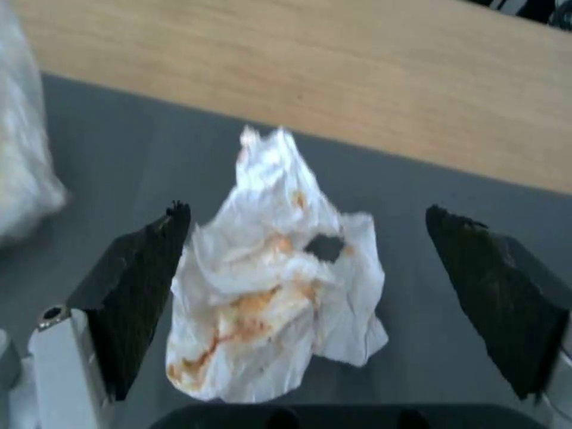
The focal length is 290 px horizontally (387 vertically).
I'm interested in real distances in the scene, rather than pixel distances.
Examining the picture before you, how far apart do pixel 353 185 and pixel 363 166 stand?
0.053 ft

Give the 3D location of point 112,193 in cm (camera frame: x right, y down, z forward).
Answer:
(-8.5, -0.9, 14.2)

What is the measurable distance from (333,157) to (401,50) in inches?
5.69

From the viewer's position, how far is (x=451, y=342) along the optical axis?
145 mm

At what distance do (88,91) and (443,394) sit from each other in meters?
0.221

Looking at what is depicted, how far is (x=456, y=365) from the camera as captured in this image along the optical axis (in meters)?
0.141

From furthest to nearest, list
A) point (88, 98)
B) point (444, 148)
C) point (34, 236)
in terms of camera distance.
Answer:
1. point (444, 148)
2. point (88, 98)
3. point (34, 236)

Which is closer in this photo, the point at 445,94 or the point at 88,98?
the point at 88,98

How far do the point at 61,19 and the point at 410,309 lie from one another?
10.16 inches

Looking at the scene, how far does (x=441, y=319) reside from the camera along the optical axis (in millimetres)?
149

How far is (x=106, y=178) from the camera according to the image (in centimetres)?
14.4

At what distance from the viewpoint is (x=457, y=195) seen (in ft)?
0.630

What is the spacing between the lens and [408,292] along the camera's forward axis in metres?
0.152

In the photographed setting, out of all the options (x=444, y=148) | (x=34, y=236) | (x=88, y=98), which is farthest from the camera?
(x=444, y=148)

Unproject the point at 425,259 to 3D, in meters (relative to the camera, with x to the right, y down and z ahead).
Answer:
(0.077, 0.017, 0.163)

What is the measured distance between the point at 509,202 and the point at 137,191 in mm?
233

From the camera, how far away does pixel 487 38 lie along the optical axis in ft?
1.066

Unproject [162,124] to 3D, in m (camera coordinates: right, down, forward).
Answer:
(-0.071, -0.040, 0.165)

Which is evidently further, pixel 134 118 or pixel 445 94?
pixel 445 94

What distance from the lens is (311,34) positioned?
0.246m

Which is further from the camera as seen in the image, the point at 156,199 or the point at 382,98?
the point at 382,98

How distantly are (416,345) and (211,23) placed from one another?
0.707 feet

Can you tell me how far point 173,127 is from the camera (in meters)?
0.166
